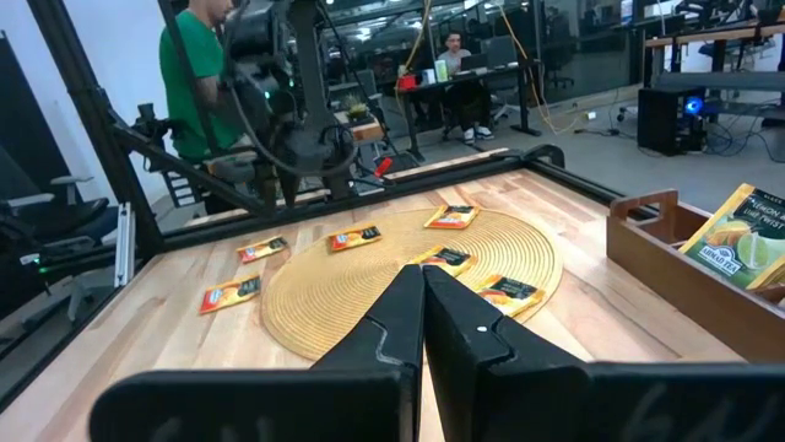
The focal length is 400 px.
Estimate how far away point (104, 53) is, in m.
3.33
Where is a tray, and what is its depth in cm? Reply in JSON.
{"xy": [669, 270], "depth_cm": 34.4}
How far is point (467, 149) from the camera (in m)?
3.76
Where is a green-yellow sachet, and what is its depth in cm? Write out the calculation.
Position in the image: (742, 240)
Endpoints: (721, 275), (774, 195)
Apparent span = sqrt((774 - 721)^2 + (275 - 195)^2) = 96 px
Actual span: about 7.1 cm
Depth = focal length * actual span / apparent span = 400 * 7.1 / 96 = 29.6 cm
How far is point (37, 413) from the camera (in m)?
0.38
